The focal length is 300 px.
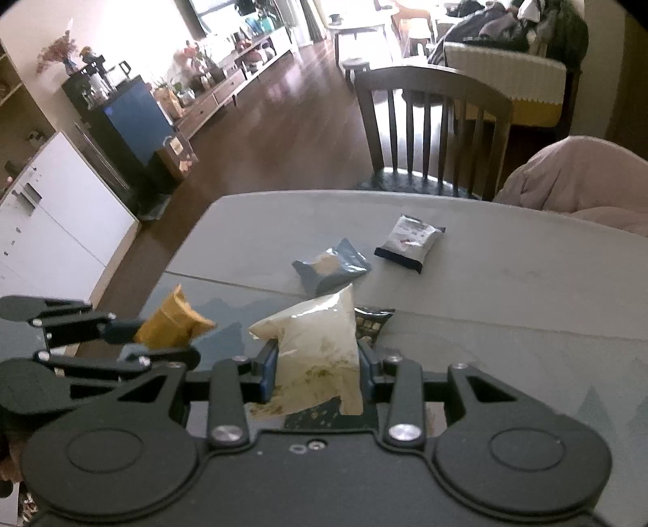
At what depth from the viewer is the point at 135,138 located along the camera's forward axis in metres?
1.639

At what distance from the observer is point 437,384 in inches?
3.49

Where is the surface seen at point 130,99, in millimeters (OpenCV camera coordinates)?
(-1281, -1204, 1494)

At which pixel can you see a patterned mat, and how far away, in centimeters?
(527, 365), 26.1 centimeters

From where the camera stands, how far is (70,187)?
1.294 meters

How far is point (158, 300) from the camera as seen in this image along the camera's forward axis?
0.449 m

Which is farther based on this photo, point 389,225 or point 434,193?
point 434,193

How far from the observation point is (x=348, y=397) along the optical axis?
0.417ft

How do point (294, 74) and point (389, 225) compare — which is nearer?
point (389, 225)

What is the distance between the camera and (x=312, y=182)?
1.666 meters

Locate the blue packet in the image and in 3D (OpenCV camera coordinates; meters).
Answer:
[332, 266], at (0.017, -0.013, 0.378)

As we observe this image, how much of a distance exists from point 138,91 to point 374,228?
83.78 inches

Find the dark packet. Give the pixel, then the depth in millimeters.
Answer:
(371, 322), 314 millimeters

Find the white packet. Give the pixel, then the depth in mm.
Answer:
[409,241], 363 mm

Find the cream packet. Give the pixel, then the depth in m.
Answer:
(320, 345), 0.129 m

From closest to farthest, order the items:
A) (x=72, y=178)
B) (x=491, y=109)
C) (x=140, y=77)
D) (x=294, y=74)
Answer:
(x=491, y=109), (x=72, y=178), (x=140, y=77), (x=294, y=74)

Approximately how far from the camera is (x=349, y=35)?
8.300 ft

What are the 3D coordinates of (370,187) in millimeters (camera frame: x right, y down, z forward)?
(160, -276, 905)

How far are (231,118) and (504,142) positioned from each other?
257.7 cm

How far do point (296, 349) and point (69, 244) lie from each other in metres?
1.955

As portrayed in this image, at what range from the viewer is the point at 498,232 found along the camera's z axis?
0.355m

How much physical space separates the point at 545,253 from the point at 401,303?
0.707 feet
